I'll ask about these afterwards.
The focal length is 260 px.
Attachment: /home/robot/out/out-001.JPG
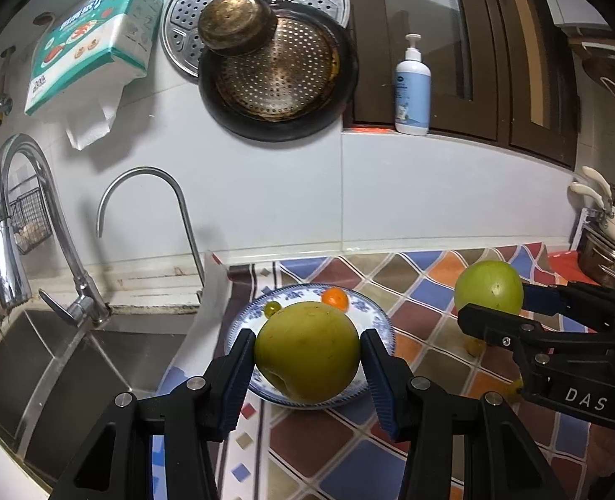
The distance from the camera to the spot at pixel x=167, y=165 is 362 mm.
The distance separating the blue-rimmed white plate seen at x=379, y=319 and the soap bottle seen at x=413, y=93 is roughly 356 mm.
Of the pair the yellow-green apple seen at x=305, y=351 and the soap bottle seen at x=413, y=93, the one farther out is the soap bottle.
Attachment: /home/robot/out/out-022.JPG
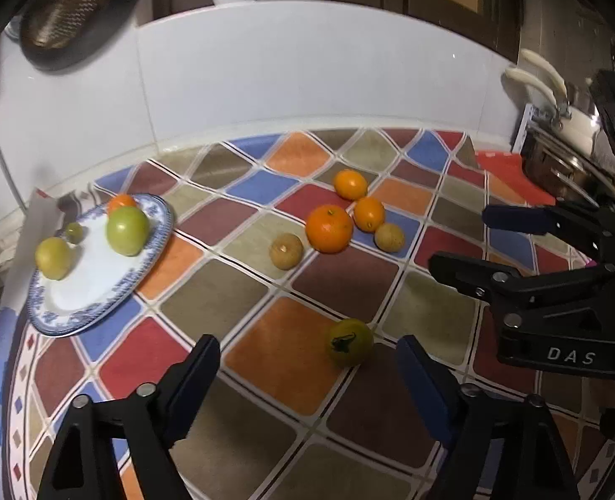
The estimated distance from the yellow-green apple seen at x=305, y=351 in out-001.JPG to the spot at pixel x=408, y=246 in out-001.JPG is 406 mm.
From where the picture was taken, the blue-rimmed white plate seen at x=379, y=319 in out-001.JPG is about 337 mm away.
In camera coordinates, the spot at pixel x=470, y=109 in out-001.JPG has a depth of 394 mm.
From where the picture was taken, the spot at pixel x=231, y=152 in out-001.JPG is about 365 mm away.
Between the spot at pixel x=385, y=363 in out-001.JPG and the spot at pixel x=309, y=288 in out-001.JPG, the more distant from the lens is the spot at pixel x=309, y=288 in out-001.JPG.
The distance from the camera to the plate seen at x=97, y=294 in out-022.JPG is 180 mm.
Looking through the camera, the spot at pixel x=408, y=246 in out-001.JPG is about 453 mm away.
